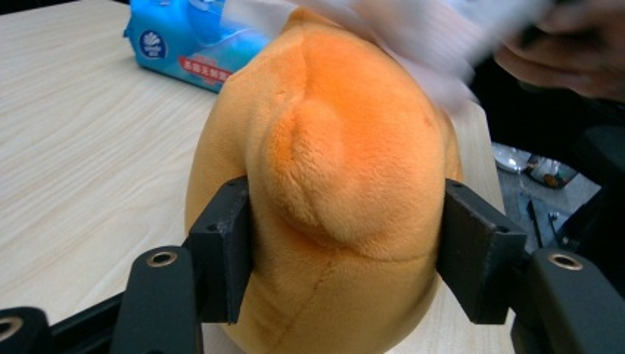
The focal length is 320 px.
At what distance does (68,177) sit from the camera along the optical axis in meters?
0.215

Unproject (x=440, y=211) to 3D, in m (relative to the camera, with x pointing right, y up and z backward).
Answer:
(0.034, -0.009, -0.085)

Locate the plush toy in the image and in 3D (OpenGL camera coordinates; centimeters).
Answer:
[339, 170], at (0.6, 0.2, -7.4)

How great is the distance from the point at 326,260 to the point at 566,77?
0.615 ft

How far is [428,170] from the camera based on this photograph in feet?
0.257

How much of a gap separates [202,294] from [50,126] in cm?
26.8

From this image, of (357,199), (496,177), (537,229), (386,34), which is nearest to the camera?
(357,199)

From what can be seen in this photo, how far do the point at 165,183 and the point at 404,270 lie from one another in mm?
193

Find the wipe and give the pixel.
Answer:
(435, 44)

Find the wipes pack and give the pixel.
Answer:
(184, 40)

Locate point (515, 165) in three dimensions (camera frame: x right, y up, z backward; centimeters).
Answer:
(93.2, 5.2, -146.2)

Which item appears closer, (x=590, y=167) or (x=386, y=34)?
(x=386, y=34)

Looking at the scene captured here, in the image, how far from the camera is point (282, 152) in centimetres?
7.4

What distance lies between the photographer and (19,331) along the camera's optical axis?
0.163ft

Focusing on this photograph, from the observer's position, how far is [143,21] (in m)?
0.308

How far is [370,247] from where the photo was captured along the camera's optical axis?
0.077 meters

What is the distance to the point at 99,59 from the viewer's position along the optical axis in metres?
0.346

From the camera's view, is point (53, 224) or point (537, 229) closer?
point (53, 224)

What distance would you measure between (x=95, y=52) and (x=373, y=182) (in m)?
0.410

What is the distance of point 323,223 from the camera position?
0.242 feet
